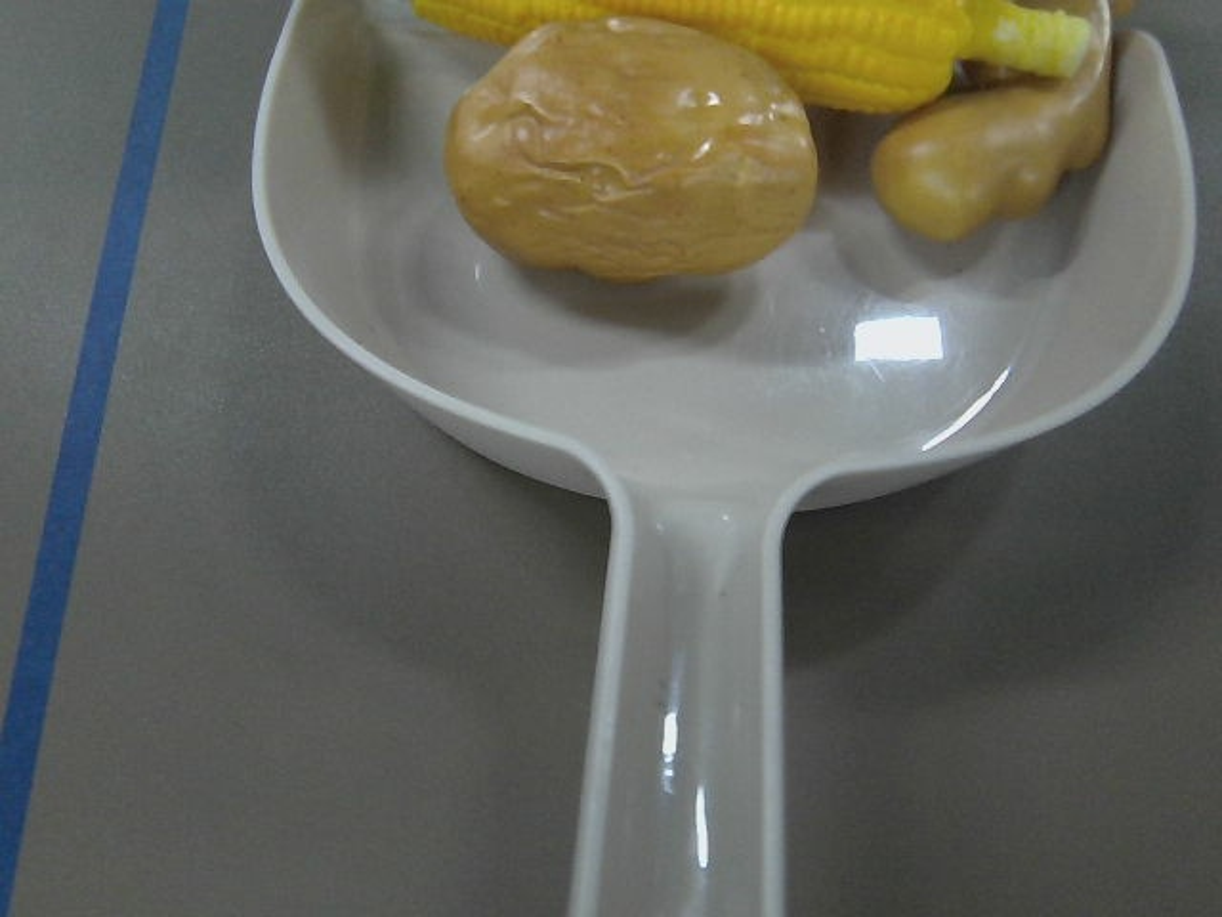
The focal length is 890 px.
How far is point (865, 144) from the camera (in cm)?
25.7
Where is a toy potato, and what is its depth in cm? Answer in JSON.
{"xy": [631, 146], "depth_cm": 19.8}
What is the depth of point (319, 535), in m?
0.23
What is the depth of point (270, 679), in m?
0.22
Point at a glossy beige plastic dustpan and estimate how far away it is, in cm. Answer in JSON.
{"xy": [688, 633], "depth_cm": 17.5}
